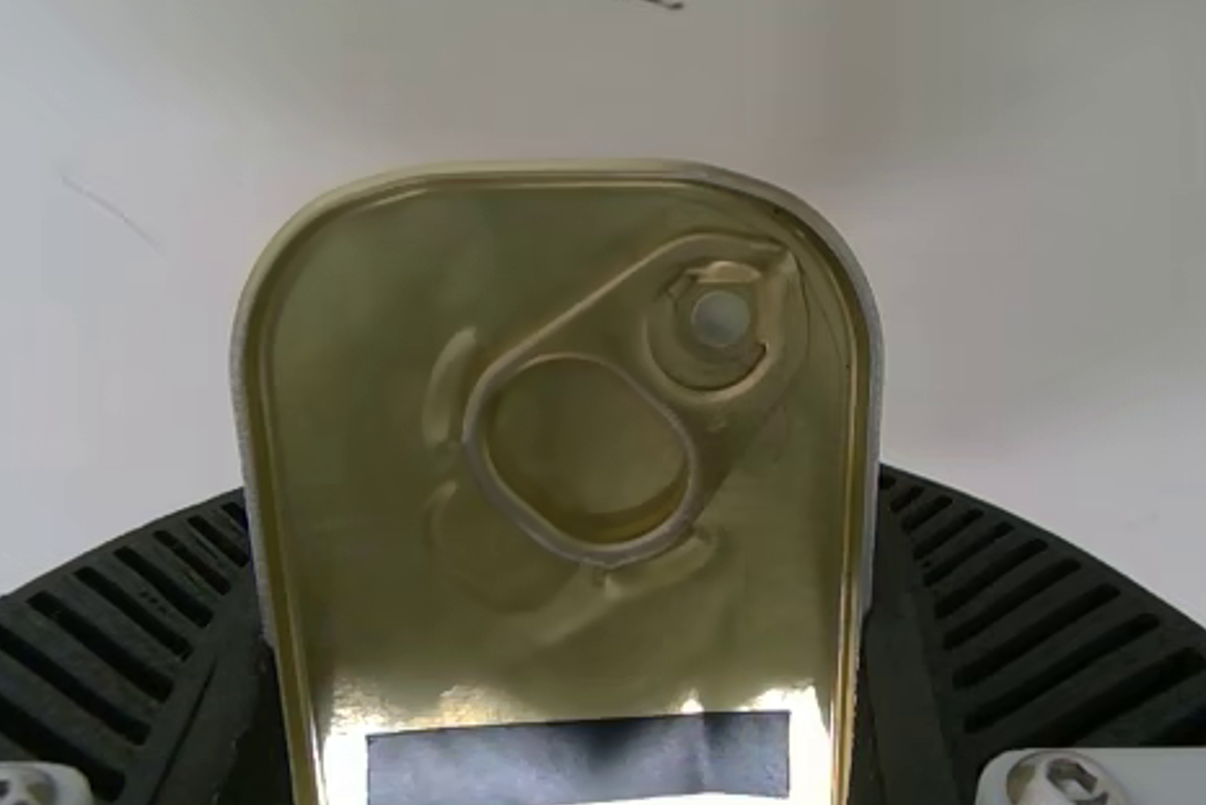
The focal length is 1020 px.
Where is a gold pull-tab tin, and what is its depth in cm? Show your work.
Pixel: (588, 635)
Edge pixels: (262, 606), (868, 606)
Size in the image = 868 - 262 = 606 px
True size ≈ 5.3 cm
Depth = focal length × true size / size in the image = 1020 × 5.3 / 606 = 8.9 cm
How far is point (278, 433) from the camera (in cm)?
8.4
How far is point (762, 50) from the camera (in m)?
0.195
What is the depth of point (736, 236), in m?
0.085
